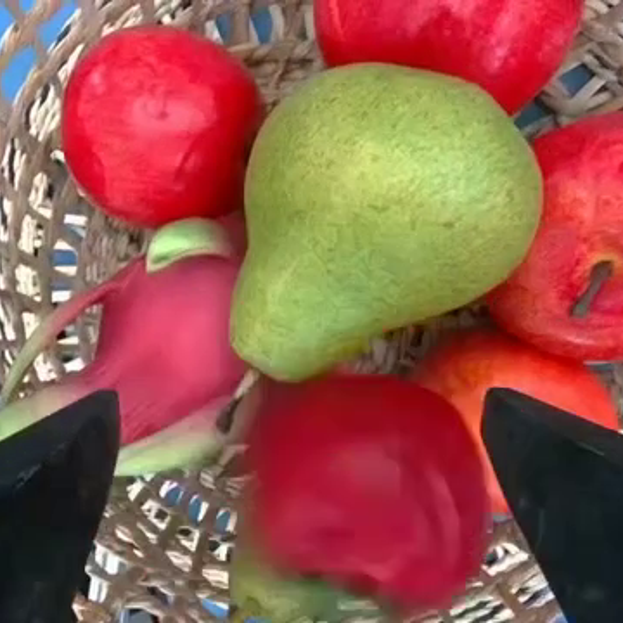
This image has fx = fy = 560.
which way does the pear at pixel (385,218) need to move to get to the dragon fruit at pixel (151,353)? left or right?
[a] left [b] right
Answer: a
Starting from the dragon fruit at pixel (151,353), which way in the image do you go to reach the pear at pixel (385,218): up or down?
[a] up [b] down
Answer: a
